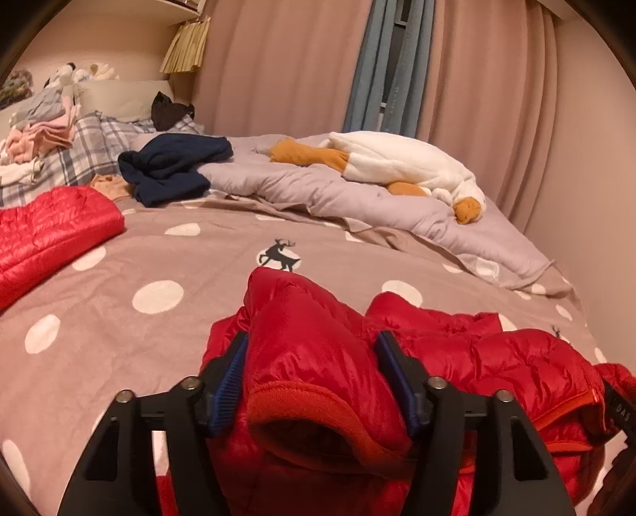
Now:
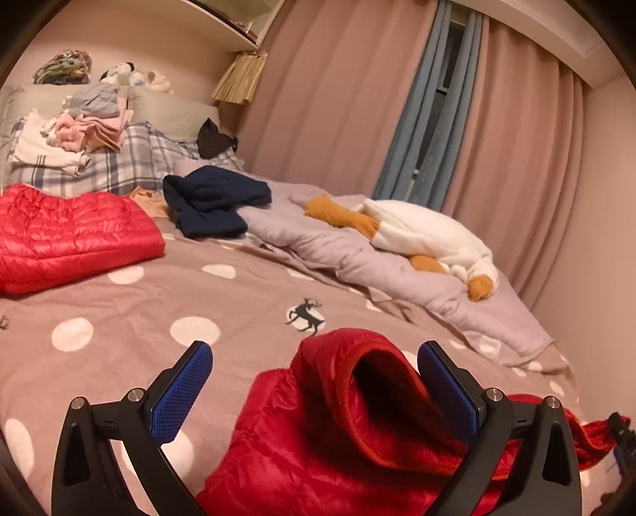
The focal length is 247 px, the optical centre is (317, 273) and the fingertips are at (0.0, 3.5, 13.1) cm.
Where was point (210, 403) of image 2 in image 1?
[167, 372]
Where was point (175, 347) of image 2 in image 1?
[137, 318]
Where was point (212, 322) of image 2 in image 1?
[176, 283]
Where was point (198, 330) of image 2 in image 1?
[161, 294]
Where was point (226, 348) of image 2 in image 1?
[191, 307]
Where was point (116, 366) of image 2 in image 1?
[83, 354]
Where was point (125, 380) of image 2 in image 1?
[92, 368]
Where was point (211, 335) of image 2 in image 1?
[175, 296]
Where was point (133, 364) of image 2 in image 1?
[98, 347]
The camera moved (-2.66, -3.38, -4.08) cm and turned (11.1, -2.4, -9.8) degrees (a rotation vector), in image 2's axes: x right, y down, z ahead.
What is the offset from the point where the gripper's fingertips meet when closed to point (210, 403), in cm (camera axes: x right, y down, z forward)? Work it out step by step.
Match in image 1: (167, 372)
Lens distortion: too large to triangulate
Depth by eye ≈ 21.4 cm
Right of the camera ≈ -11.1 cm
Down from the camera ≈ 13.6 cm
From the fingertips = (right, down, depth) - fingertips = (-11.1, 13.6, 21.4) - (0.0, 3.5, 13.1) = (-11.1, 10.1, 8.3) cm
Is that point where the fingertips would close? no
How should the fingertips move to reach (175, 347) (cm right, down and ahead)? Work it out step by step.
Match in image 1: (137, 318)
Lens distortion: too large to triangulate
Depth by eye ≈ 26.3 cm
Right of the camera ≈ -17.9 cm
Down from the camera ≈ 9.3 cm
From the fingertips = (right, down, depth) - fingertips = (-17.9, 9.3, 26.3) - (0.0, 3.5, 13.1) = (-17.9, 5.8, 13.2) cm
Is that point where the fingertips would close? no
